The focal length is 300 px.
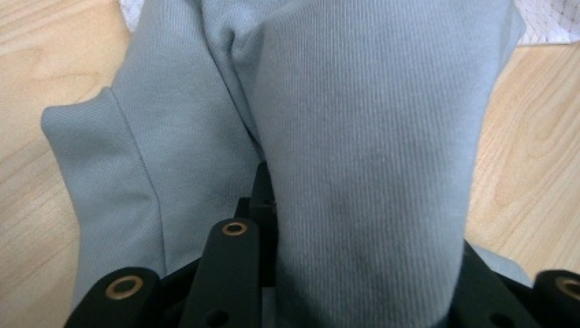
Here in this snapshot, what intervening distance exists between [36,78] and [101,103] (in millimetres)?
43

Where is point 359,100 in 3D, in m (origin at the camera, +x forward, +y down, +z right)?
(0.067, -0.014, 0.016)

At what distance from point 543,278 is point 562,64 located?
7.21 inches

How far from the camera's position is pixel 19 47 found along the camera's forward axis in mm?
117

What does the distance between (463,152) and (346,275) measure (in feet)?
0.119

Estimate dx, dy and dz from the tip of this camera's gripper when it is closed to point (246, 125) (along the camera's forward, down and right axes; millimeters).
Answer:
(2, -23, -26)

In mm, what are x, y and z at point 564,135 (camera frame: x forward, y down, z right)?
(168, -16, 156)

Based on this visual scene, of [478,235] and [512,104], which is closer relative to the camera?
[478,235]

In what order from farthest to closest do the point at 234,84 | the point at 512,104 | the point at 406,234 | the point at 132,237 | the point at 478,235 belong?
1. the point at 512,104
2. the point at 478,235
3. the point at 234,84
4. the point at 132,237
5. the point at 406,234

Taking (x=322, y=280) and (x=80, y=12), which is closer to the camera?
(x=322, y=280)

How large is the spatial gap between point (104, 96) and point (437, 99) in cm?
10.2

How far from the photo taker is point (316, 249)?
0.069 metres

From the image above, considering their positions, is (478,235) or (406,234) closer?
(406,234)

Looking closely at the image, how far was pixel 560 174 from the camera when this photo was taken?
0.527 ft

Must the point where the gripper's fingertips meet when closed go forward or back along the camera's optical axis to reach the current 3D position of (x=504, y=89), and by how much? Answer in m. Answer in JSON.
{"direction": "forward", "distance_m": 0.053}

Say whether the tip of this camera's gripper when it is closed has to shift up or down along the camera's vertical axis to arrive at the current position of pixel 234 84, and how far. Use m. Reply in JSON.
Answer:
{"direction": "up", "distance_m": 0.039}

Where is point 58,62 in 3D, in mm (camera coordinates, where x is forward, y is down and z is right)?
(119, -41, -94)

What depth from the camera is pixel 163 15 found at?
0.109 m

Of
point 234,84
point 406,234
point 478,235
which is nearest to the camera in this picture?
point 406,234

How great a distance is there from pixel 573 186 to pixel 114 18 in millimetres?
245

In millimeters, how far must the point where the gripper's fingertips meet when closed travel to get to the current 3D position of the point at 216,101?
50

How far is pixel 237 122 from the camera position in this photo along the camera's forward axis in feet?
0.382

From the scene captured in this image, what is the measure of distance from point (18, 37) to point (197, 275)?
0.129m

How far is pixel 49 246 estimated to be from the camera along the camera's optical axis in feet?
0.343

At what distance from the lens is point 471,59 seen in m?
0.065

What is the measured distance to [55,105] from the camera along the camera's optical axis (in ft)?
0.377

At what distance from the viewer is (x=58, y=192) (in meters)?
0.109
